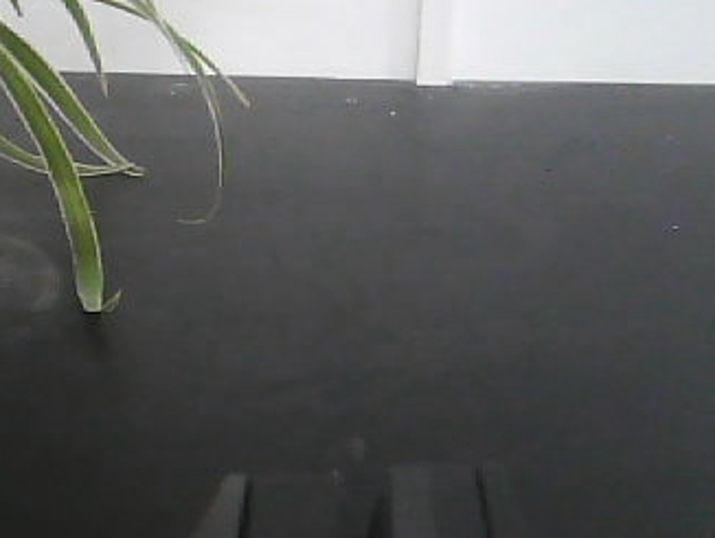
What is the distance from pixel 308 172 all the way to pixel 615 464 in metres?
0.319

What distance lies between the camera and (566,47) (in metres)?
0.849

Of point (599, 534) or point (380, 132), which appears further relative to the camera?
point (380, 132)

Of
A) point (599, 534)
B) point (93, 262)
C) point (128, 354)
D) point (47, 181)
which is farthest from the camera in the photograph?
point (47, 181)

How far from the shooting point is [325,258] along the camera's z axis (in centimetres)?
56.1

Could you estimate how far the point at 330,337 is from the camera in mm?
491

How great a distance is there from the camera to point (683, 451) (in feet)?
1.372

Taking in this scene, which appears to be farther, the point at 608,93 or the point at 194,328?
the point at 608,93

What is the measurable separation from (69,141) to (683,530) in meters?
0.453

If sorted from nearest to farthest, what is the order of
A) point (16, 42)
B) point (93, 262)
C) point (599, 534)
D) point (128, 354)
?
point (599, 534) < point (128, 354) < point (93, 262) < point (16, 42)

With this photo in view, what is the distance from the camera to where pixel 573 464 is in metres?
0.409

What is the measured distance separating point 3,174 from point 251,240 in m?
0.174

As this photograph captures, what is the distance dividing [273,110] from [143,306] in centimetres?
29.7

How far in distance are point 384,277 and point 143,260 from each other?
0.123m

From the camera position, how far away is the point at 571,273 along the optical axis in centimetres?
55.5

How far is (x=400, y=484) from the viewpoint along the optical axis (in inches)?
4.20

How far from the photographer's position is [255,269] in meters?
0.548

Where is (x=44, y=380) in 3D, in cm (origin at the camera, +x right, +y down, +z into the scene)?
(-13.0, 4.7, 45.0)

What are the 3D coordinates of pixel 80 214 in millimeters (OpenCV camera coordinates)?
(-137, -27, 535)

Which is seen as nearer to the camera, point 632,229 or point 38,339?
point 38,339

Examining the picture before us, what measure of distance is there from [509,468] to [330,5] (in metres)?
0.509

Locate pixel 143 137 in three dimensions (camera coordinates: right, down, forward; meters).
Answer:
(-0.141, -0.087, 0.713)

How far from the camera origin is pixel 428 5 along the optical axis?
2.705 feet
